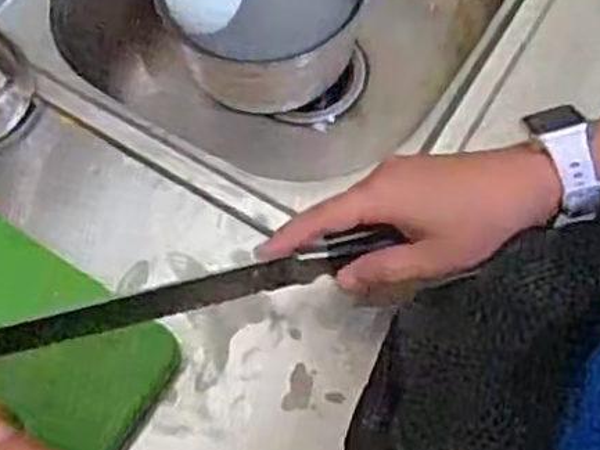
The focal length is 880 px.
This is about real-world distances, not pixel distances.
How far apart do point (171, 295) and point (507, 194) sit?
0.18 m

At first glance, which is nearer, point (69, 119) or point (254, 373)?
point (254, 373)

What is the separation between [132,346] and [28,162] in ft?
0.51

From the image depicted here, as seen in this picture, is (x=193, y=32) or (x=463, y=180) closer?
(x=463, y=180)

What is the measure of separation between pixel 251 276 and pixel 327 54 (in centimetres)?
32.1

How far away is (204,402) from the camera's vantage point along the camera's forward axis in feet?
1.65

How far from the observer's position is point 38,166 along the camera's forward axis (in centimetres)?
56.6

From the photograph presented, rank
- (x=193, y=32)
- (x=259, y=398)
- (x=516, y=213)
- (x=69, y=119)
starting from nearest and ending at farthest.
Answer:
(x=516, y=213)
(x=259, y=398)
(x=69, y=119)
(x=193, y=32)

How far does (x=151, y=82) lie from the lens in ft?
2.55

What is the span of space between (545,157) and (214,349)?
8.44 inches

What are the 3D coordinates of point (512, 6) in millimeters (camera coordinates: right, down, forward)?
(145, -150, 596)

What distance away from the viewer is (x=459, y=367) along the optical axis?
0.41m

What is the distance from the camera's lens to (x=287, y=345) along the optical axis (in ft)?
1.69

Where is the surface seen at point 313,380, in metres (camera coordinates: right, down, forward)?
(0.007, 0.086, 0.507)

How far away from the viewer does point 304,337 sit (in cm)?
51.8

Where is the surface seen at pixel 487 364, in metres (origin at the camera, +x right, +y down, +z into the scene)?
(0.083, 0.062, 0.406)

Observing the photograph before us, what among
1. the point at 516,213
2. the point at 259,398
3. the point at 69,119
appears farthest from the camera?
the point at 69,119

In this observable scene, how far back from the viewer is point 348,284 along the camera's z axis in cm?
47.2

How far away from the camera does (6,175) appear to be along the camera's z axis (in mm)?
563

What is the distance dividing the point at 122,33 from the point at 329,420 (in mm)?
428

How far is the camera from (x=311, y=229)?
1.509 feet

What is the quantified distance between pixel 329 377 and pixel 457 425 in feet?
0.38

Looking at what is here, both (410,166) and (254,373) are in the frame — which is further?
(254,373)
